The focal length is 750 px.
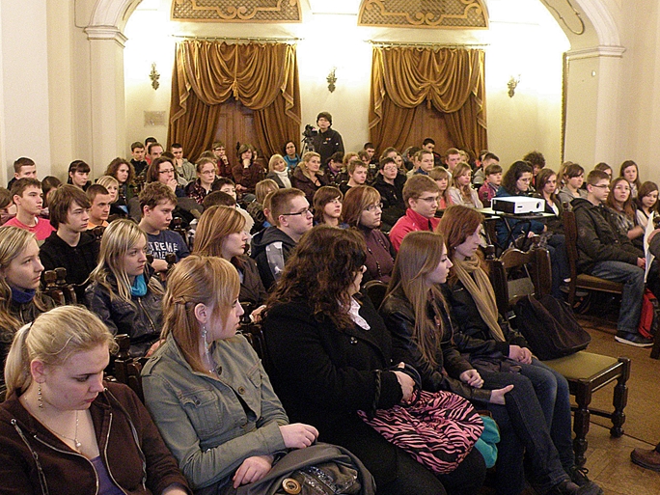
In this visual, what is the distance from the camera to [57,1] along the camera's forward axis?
673 centimetres

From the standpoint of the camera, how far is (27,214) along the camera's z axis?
13.9 feet

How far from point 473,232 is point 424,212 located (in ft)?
4.44

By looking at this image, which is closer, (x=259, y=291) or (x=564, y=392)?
(x=564, y=392)

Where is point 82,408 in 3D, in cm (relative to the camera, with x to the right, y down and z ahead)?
(-57, 37, 177)

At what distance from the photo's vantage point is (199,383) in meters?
2.11

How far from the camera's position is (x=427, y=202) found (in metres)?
4.33

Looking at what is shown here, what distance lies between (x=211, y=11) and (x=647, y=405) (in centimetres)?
945

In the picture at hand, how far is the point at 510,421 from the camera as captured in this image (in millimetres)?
2760

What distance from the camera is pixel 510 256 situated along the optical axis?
3535mm

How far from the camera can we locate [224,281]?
2.14m

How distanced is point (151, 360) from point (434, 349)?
113 cm

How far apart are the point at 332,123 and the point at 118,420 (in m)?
10.7

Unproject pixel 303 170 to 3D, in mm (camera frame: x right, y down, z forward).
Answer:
(-260, -763, 7382)

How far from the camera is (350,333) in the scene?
2.49 m

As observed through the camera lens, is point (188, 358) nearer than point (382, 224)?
Yes

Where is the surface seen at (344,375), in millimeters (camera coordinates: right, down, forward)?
(47, 401, 2375)

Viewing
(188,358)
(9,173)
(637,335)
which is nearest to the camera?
(188,358)

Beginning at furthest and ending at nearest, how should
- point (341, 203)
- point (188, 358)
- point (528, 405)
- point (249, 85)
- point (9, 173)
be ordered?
point (249, 85), point (9, 173), point (341, 203), point (528, 405), point (188, 358)

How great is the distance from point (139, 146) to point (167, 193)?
5.73 meters

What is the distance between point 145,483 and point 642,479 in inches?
89.3

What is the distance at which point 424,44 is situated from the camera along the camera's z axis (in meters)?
12.2

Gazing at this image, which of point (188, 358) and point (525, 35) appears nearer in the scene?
point (188, 358)
